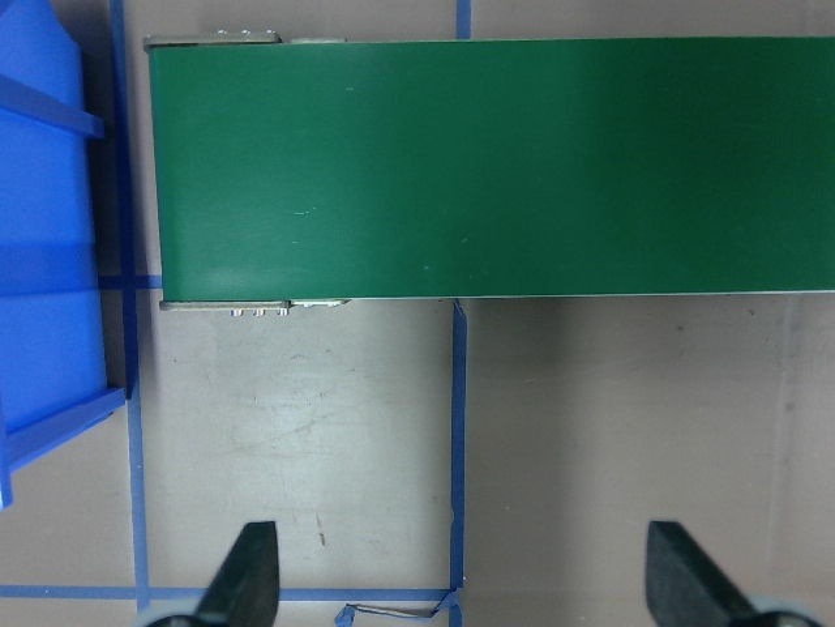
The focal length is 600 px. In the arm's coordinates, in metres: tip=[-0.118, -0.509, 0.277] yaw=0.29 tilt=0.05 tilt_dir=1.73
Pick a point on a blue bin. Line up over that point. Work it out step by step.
Blue bin: at (56, 395)
Where the gripper would land: (438, 371)
Offset right in the picture ≈ -0.241 m
Offset up in the picture ≈ 0.000 m
Picture right, in the arm's axes = (cos(yaw), sin(yaw)) = (cos(0.29), sin(0.29)) = (0.958, 0.286)
Picture up, in the arm's axes = (-sin(yaw), cos(yaw)) = (-0.286, 0.958)
Move = offset right · picture right + offset up · picture up = -0.241 · (0.958, 0.286) + 0.000 · (-0.286, 0.958) = (-0.231, -0.069) m
Target = tip + move = (-0.118, -0.509) + (-0.231, -0.069) = (-0.349, -0.578) m
Length of the move = √((-0.231)² + (-0.069)²) = 0.241 m
Lined up before the move (within 0.02 m)? 0.241 ≥ 0.02, so no
